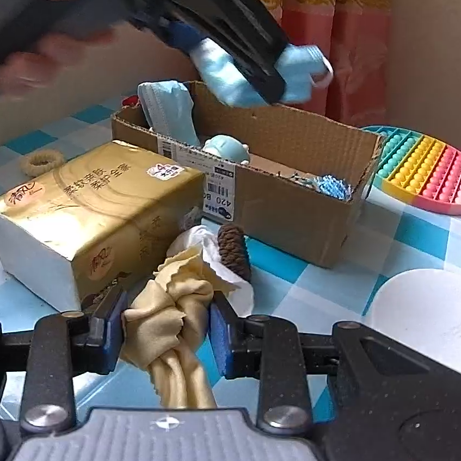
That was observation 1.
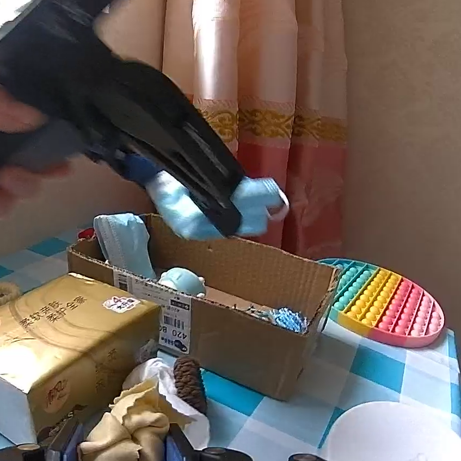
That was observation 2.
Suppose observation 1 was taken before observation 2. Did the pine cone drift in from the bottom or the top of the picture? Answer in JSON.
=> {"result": "the top"}
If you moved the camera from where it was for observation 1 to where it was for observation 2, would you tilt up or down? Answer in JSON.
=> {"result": "up"}
